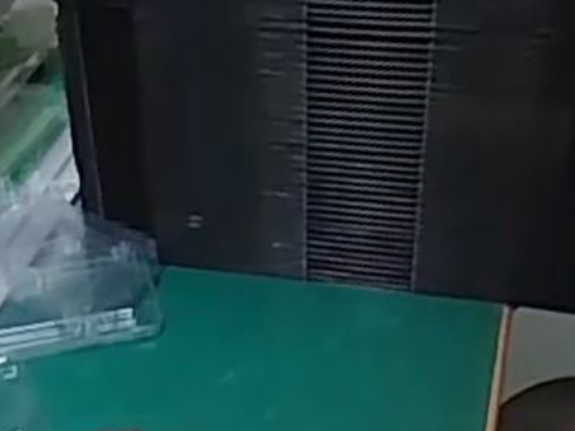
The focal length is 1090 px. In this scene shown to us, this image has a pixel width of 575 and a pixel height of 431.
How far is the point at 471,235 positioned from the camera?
0.650 meters

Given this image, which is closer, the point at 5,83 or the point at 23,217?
the point at 23,217

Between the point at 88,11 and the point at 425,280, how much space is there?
10.08 inches

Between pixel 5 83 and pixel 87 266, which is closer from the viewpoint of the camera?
pixel 87 266

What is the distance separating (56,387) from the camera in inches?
24.22

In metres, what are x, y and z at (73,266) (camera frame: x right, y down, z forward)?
(-0.134, 0.032, 0.673)

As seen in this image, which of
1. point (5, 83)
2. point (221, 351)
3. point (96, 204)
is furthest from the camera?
point (5, 83)

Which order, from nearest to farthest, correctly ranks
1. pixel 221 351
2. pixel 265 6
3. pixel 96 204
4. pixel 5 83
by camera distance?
1. pixel 265 6
2. pixel 221 351
3. pixel 96 204
4. pixel 5 83

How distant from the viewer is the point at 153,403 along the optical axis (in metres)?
0.605

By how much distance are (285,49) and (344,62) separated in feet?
0.106

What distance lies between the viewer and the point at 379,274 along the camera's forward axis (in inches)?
26.34

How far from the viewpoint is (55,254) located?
2.232 ft

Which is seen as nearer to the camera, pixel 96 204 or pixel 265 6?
pixel 265 6

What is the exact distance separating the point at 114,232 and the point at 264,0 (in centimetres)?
19.5

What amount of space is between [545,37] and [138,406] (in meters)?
0.292

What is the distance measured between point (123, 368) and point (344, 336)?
0.131 m

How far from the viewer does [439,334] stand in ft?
2.127

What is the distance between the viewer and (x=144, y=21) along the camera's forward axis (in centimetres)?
60.5

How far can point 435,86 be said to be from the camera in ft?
1.953

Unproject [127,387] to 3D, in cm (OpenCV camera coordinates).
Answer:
(-9.1, 9.8, 61.7)

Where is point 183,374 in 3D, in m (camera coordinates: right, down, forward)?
(-0.059, 0.091, 0.622)

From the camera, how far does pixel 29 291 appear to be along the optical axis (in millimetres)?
653

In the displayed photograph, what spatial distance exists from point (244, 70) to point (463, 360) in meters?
0.205
